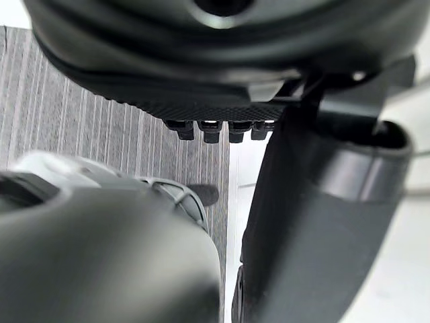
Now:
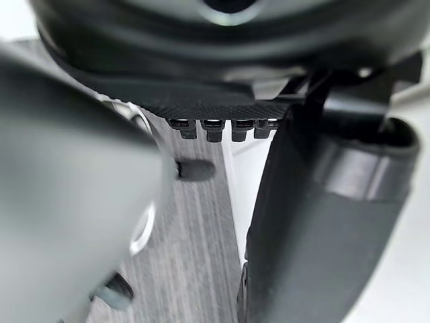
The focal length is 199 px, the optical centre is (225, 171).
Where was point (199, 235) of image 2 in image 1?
hidden
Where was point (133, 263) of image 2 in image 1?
hidden
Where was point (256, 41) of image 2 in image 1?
on the gripper
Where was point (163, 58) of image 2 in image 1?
on the gripper
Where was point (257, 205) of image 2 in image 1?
on the gripper
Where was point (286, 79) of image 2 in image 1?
on the gripper
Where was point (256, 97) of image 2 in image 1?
on the gripper
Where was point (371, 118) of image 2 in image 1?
on the gripper
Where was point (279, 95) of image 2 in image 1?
on the gripper
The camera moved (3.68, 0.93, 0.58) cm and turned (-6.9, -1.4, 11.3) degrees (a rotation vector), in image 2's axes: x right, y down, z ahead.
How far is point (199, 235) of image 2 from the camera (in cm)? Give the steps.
In image 1: hidden, so can't triangulate
Depth ≈ 59.8 cm
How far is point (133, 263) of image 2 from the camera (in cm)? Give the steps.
In image 1: hidden, so can't triangulate
Depth ≈ 55.9 cm
